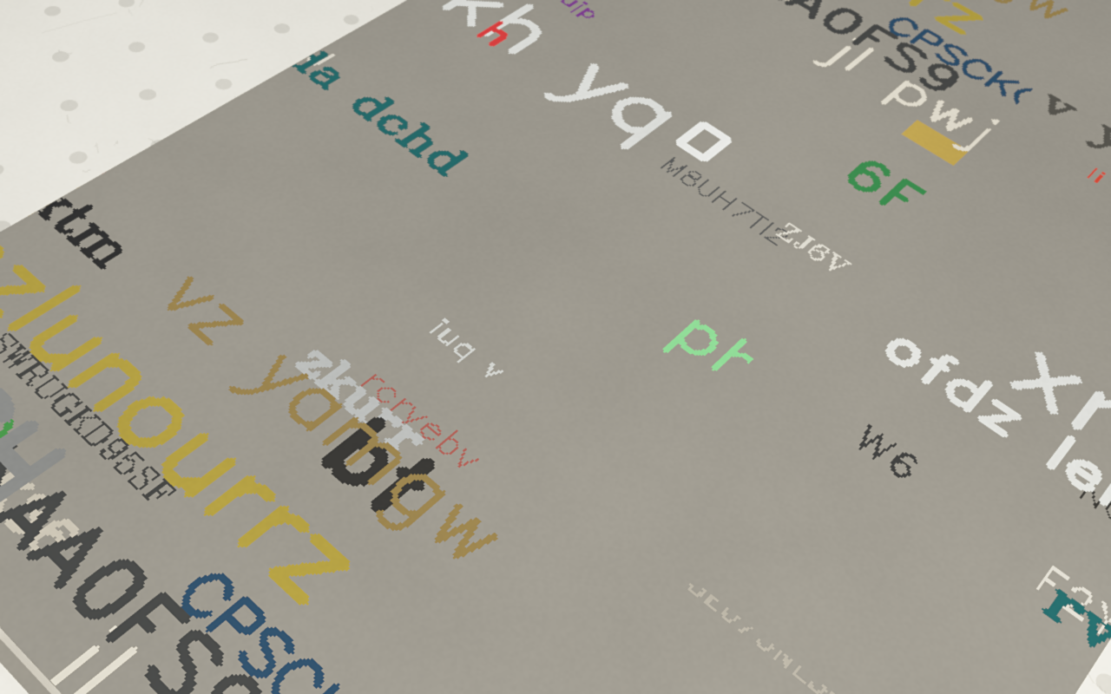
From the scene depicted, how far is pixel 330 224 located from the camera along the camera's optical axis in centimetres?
20.2

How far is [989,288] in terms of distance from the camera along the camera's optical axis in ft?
0.684

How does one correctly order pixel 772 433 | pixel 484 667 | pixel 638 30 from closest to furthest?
pixel 484 667 < pixel 772 433 < pixel 638 30

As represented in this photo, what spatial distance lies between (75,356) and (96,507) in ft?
0.085

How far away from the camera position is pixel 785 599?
0.169 m

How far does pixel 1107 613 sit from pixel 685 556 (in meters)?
0.058

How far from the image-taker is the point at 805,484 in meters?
0.181

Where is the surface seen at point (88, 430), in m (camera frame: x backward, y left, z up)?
(-0.174, 0.064, -0.011)

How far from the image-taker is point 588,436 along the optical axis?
182mm

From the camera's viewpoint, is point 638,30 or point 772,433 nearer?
point 772,433

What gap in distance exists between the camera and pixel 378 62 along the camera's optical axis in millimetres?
227

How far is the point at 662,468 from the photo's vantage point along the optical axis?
0.180 m

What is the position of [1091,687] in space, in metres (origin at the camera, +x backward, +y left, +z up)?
(-0.197, -0.083, -0.053)

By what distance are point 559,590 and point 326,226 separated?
72 mm

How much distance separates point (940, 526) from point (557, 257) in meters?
0.071

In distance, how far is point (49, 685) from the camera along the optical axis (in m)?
0.174

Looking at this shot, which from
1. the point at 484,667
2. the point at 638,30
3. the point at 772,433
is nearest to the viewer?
the point at 484,667

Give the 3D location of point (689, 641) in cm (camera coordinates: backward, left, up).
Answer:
(-16.4, -1.7, -3.8)

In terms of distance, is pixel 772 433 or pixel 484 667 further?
pixel 772 433

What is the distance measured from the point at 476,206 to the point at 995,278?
0.284 feet

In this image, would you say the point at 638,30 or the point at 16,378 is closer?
the point at 16,378

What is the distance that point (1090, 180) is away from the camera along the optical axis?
228 millimetres
